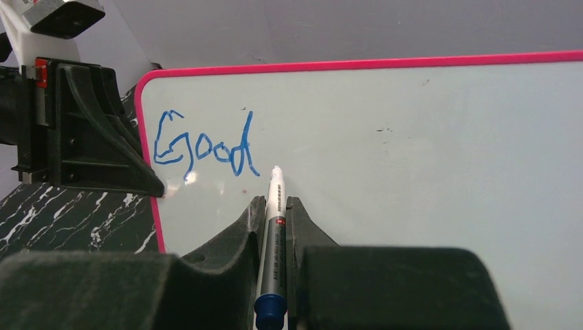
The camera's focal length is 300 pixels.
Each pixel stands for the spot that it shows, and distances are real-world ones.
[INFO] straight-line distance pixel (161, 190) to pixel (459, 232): 24 centimetres.
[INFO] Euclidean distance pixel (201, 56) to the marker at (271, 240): 72 centimetres.
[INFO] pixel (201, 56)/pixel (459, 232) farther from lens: Pixel (201, 56).
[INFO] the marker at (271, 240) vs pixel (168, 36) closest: The marker at (271, 240).
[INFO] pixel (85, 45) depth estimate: 67 centimetres.
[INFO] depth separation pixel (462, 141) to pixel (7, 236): 29 centimetres.
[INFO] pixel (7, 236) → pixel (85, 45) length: 43 centimetres.
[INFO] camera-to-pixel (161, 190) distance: 26 centimetres.
